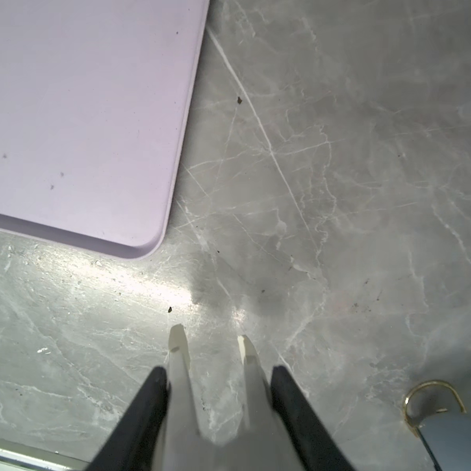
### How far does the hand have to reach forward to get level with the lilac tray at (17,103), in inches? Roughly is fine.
7 inches.

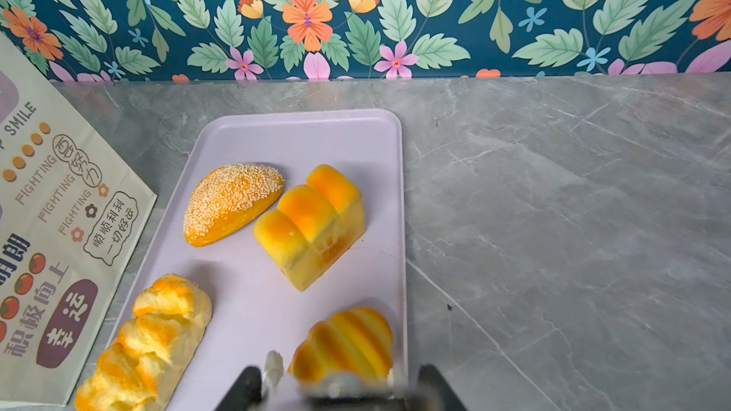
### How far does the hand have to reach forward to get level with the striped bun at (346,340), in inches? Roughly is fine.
4 inches.

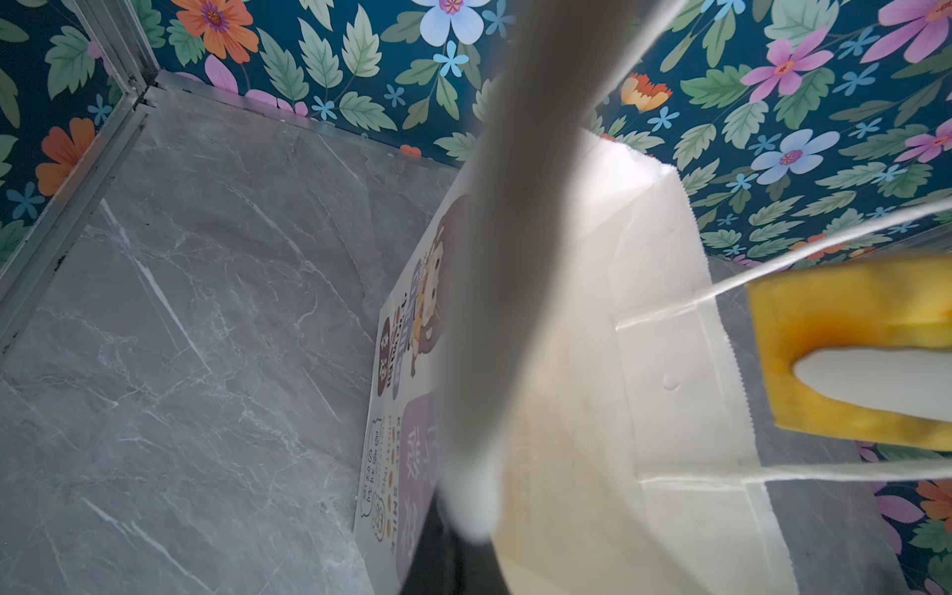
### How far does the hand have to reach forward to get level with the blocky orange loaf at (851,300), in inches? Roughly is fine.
4 inches.

